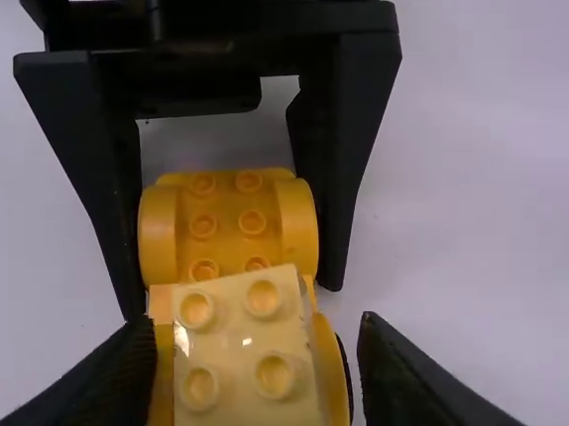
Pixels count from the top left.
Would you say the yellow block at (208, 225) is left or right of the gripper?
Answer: left
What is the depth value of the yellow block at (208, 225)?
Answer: 4.9 inches
